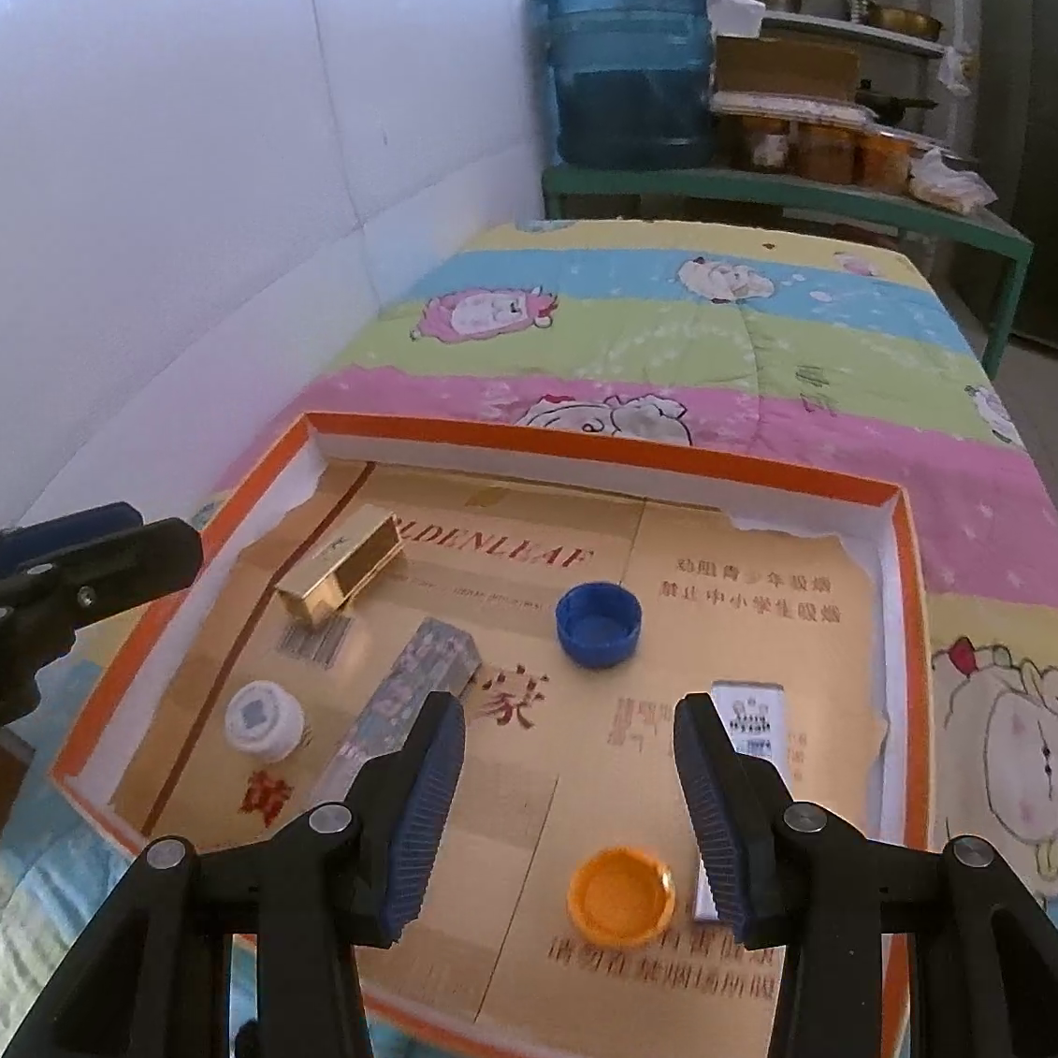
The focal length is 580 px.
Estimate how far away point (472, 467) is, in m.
0.275
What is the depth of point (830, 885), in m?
0.061
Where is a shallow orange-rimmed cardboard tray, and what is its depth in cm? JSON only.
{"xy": [762, 569], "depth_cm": 22.7}
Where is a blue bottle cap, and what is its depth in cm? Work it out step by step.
Pixel: (596, 615)
Edge pixels: (557, 625), (640, 625)
Apparent span = 640 - 557 = 83 px
Real span ≈ 3.0 cm
Distance = focal length * real span / apparent span = 580 * 3.0 / 83 = 21.0 cm
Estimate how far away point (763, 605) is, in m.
0.216
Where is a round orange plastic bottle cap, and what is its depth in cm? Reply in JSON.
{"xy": [622, 898], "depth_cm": 14.6}
